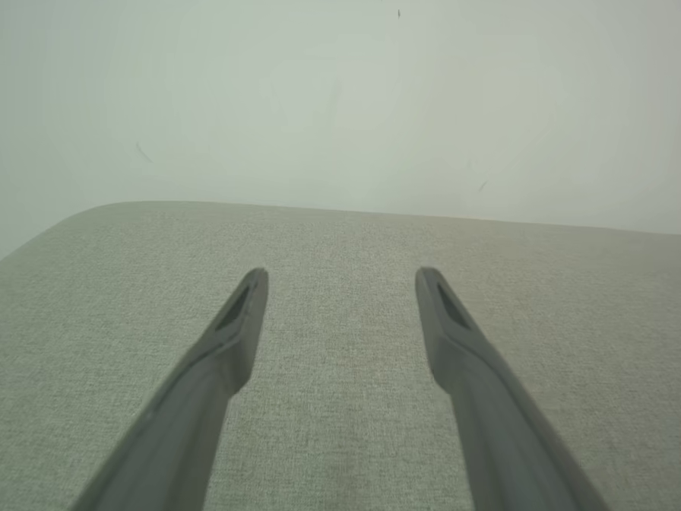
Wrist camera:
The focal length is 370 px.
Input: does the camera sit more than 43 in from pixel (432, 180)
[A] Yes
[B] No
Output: B
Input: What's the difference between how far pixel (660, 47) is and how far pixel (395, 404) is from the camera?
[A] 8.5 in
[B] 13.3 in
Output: B
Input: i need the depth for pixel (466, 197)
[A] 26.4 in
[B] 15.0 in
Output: A
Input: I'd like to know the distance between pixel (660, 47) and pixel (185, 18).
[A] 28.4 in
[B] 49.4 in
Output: A
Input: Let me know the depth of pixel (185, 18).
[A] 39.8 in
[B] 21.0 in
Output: B
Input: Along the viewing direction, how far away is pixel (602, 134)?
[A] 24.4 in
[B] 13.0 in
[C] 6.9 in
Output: A
